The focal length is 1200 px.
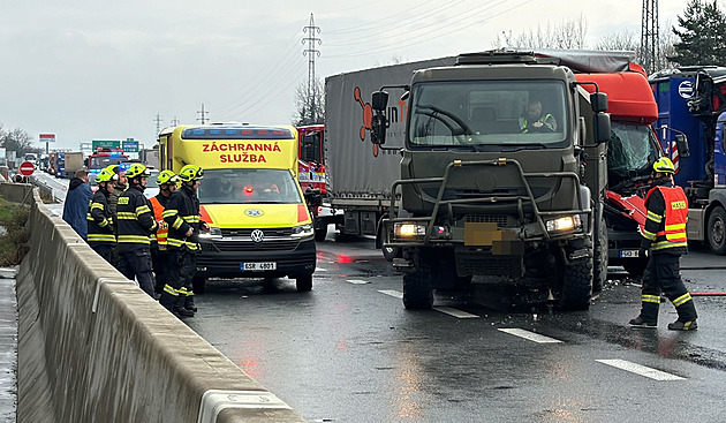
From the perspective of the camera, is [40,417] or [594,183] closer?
[40,417]

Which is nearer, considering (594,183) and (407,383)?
(407,383)

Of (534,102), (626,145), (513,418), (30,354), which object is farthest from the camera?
(626,145)

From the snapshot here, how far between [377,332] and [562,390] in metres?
3.73

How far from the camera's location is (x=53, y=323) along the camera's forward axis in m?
10.1

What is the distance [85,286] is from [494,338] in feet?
15.8

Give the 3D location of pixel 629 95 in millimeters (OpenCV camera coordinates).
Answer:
(4056, -1770, 18250)

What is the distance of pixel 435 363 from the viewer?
32.6 ft

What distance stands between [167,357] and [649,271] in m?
8.61

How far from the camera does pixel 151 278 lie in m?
13.2

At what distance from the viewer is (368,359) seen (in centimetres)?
1030

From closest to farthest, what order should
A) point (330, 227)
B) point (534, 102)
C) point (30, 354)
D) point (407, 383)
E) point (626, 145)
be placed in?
point (407, 383) < point (30, 354) < point (534, 102) < point (626, 145) < point (330, 227)

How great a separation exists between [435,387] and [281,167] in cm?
917

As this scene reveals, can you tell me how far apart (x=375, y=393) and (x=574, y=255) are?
16.9 ft

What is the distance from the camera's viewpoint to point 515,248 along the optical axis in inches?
505

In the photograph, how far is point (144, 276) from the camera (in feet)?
43.3

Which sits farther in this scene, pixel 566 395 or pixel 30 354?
pixel 30 354

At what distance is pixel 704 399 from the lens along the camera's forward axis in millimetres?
8172

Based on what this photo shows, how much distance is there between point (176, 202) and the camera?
13.4 m

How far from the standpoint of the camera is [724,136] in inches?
862

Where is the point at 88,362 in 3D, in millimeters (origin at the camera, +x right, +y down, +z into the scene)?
(-1547, 850, 6758)

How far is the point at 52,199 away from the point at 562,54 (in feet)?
136

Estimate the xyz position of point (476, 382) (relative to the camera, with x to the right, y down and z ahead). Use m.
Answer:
(0.85, 1.28, 8.98)
